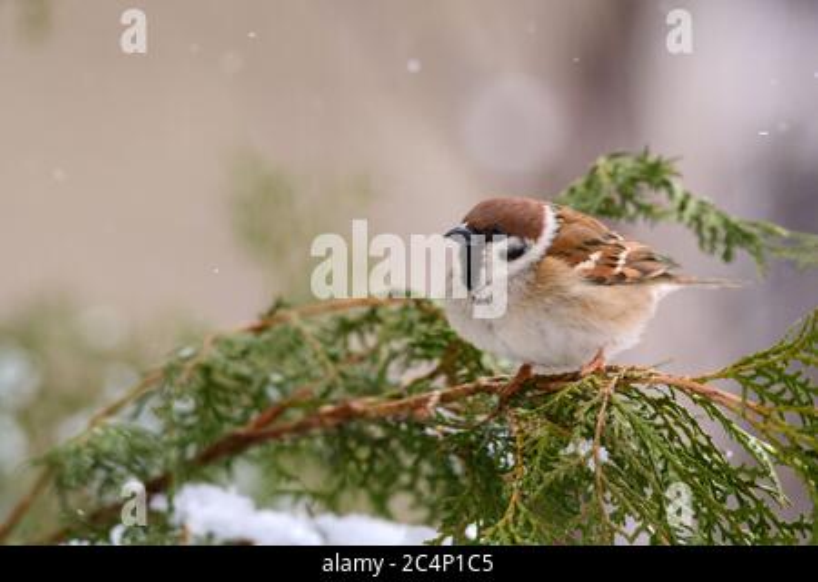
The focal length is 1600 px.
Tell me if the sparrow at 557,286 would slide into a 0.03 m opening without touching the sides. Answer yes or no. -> No
